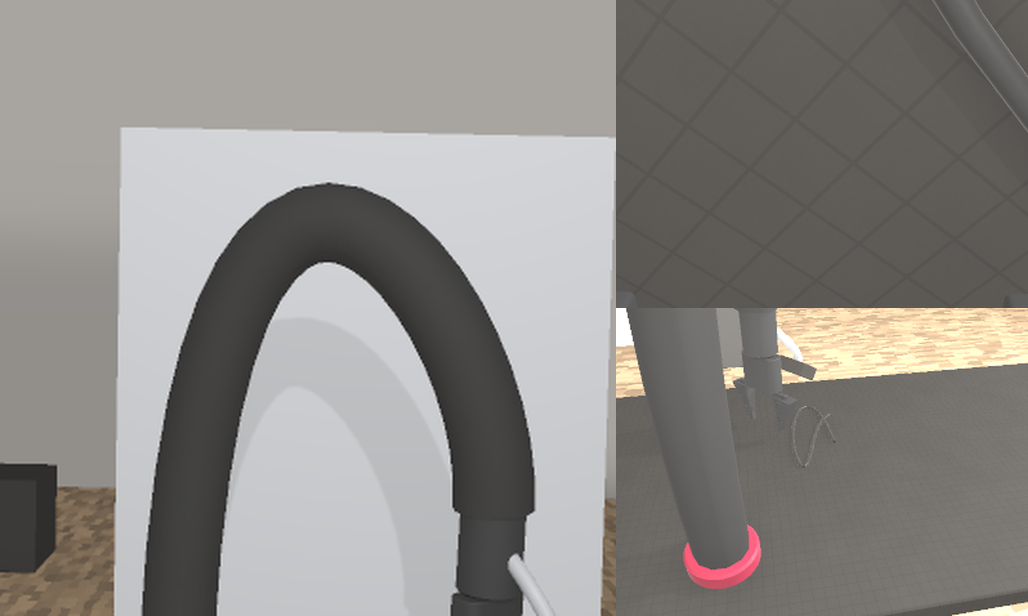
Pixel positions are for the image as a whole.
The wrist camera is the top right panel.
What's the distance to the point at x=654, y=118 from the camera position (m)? roughly 0.101 m
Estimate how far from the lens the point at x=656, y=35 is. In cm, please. roughly 9.3 cm
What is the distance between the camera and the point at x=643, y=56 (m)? roughly 0.095 m
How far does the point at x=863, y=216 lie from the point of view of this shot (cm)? roughly 11.0 cm
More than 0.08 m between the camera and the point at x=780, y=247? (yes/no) yes
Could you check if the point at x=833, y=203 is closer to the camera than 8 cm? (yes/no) no
